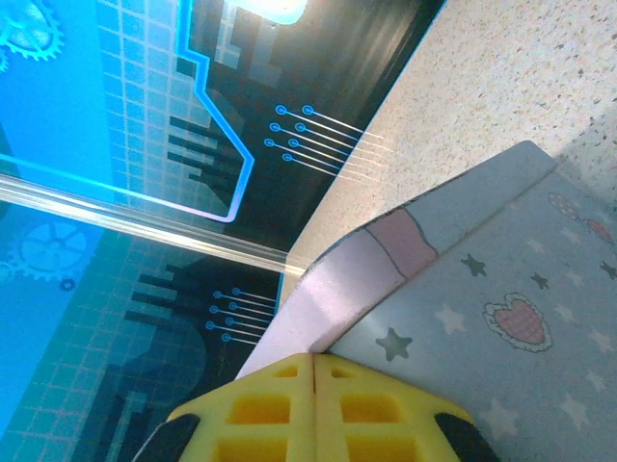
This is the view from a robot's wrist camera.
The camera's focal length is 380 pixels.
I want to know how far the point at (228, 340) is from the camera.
81.9 cm
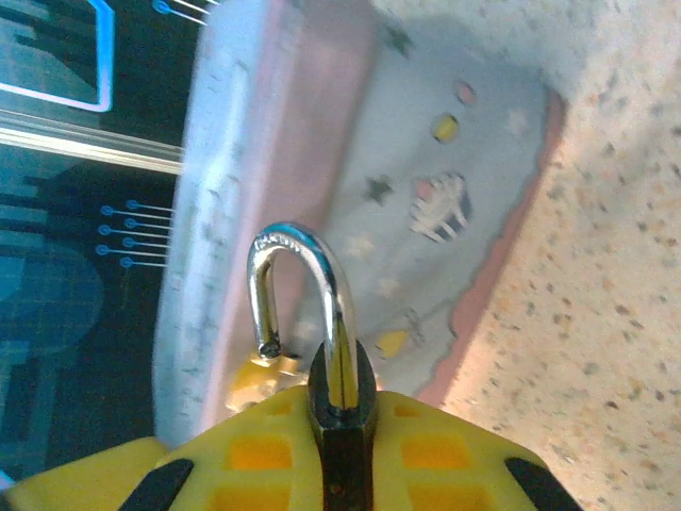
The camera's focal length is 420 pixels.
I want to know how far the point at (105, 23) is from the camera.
54.9 cm
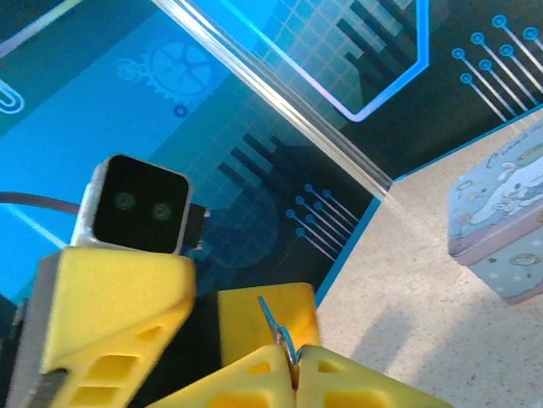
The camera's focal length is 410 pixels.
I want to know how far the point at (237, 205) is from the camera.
81.1 cm
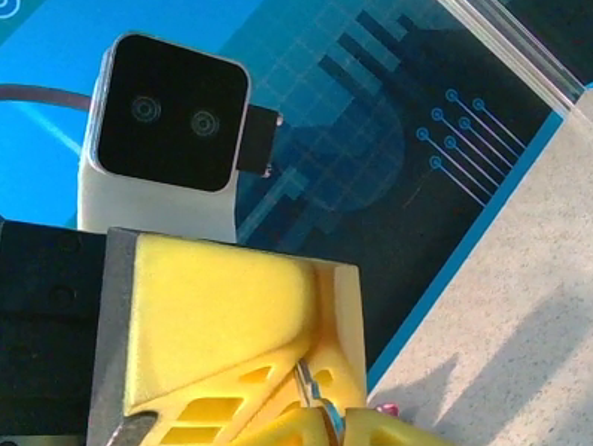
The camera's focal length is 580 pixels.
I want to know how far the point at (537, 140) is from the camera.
81.8 cm
